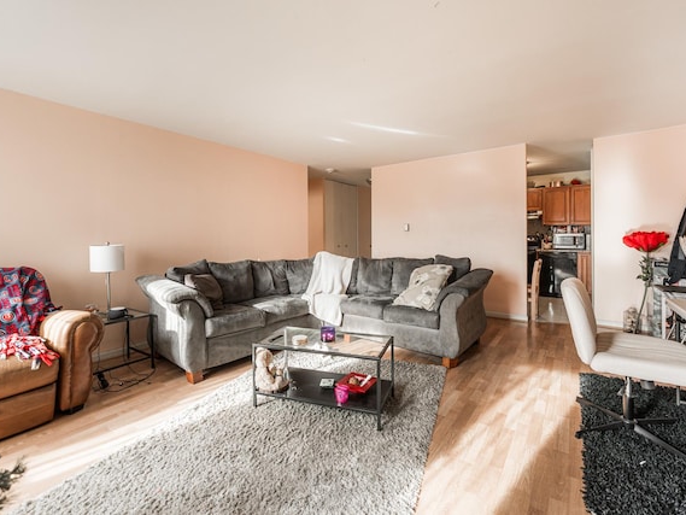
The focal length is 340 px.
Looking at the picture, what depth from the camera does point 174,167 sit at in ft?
12.9

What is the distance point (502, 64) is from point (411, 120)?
1.19 metres

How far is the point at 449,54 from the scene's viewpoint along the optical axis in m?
2.21

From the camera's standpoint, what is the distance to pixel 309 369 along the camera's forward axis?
2687 mm

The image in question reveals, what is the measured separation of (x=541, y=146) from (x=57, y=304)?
573 cm

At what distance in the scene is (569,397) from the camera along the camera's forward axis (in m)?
2.37

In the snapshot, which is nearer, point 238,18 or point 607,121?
point 238,18

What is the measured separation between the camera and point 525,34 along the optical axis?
1.98 m

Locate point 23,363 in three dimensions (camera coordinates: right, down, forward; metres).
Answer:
(-1.89, 0.63, 2.04)

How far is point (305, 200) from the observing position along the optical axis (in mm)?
5700

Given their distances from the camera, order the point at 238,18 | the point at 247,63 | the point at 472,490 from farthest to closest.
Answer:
the point at 247,63 > the point at 238,18 > the point at 472,490

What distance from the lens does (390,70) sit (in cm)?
243

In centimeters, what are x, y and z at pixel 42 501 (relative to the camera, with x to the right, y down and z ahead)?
(-134, 109, 154)

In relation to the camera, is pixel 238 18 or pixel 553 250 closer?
pixel 238 18

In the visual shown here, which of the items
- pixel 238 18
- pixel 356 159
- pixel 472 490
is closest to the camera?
pixel 472 490

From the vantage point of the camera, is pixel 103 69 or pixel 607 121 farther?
pixel 607 121

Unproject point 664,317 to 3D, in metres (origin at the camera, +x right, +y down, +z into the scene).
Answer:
(2.85, 0.53, 2.92)

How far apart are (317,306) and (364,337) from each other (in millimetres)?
1393

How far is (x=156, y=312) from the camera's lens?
3.12 meters

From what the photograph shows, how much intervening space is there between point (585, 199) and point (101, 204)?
7.02m

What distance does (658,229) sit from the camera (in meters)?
3.79

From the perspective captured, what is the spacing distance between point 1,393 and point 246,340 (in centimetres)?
157

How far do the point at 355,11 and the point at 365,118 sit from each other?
1.63m
